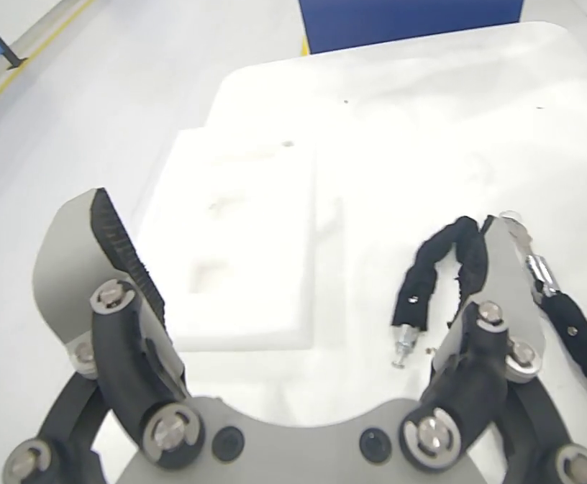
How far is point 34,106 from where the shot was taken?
215.8 centimetres

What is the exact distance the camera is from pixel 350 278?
1.155ft

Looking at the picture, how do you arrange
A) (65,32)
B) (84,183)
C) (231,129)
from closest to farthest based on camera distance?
(231,129) → (84,183) → (65,32)

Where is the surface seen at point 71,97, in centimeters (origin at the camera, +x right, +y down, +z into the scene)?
(-140.8, -90.7, 208.8)

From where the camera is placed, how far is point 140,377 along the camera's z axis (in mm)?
76

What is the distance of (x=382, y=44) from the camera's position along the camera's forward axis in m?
0.576

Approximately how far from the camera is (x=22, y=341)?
3.851ft

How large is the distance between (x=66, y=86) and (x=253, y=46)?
133.2 centimetres

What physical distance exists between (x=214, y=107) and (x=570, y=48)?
57.4 centimetres

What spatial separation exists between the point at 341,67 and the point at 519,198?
37.0cm

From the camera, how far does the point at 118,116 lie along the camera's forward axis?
181.4 centimetres

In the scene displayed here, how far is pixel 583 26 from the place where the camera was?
4.427 feet

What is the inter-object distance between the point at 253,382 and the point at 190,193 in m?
0.234

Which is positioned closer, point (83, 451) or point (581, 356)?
point (83, 451)

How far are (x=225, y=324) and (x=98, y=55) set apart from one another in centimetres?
283.9

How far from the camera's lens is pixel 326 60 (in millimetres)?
591

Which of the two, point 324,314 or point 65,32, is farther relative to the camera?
point 65,32

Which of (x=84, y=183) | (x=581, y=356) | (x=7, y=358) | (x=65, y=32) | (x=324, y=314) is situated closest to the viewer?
(x=581, y=356)

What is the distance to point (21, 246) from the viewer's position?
1.437 meters

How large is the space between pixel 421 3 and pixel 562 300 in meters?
0.545

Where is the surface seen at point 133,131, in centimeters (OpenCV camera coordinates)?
(-80.8, -55.1, 169.5)

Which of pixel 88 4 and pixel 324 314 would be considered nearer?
pixel 324 314

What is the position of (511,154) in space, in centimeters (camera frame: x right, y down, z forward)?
(25.7, -10.2, 38.4)
